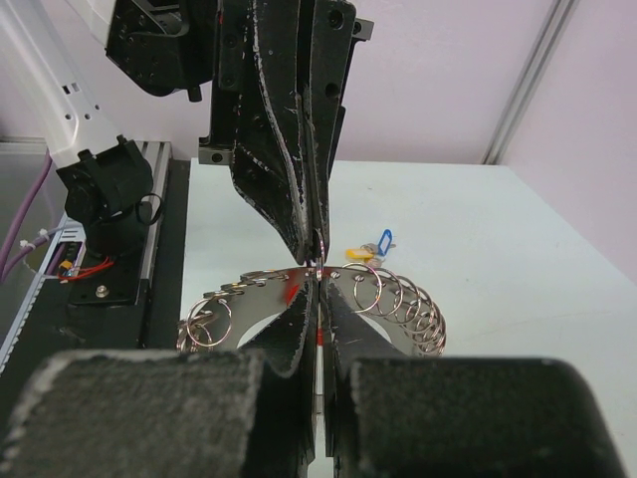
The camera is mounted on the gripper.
What distance separates the spot at pixel (454, 39) from the camera? Report lengths in meters. No need to be exact. Digits only. 0.73
Find the distance between the spot at pixel (454, 39) and the spot at pixel (19, 69). Report lengths in meters. No need to be exact. Digits only. 0.69
What distance is the spot at pixel (19, 69) from the camera at? Report lengths in meters. No need to be exact. Digits only. 0.37
Give me the direct distance from the spot at pixel (418, 270) to the spot at pixel (452, 36). Report lengths in meters. No need to be exact. Digits only. 0.47
